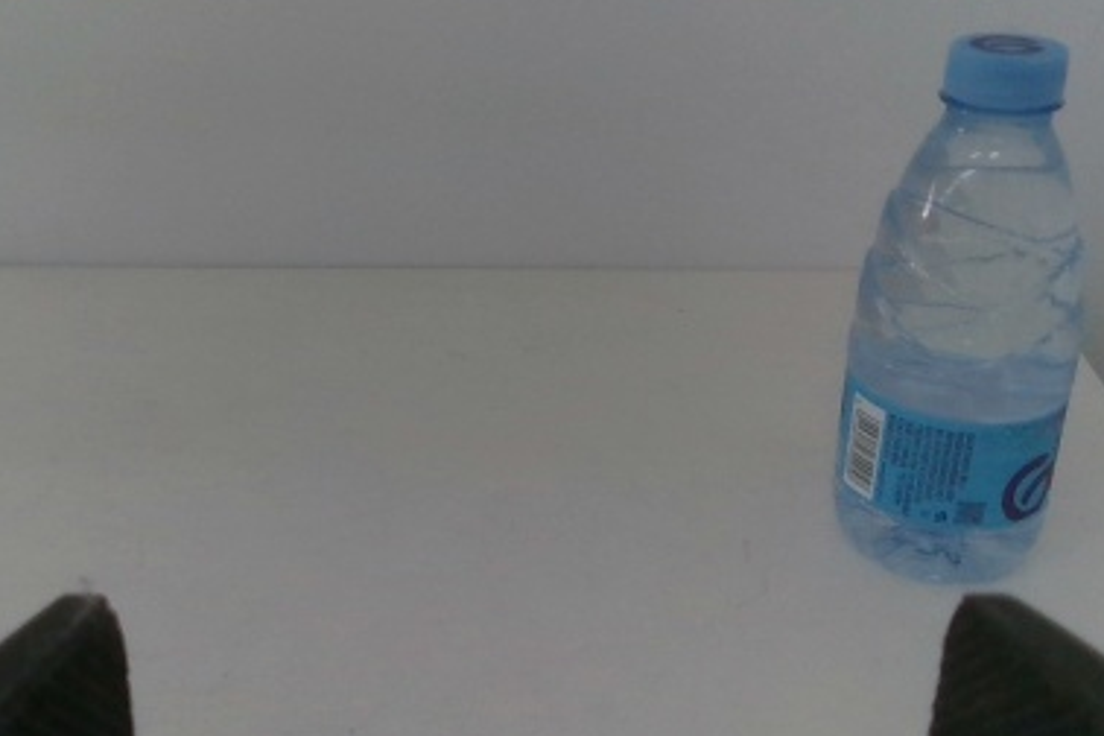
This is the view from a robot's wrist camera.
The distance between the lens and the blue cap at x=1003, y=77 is 35.3 cm.
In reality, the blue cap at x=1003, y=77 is 3.0 cm wide.
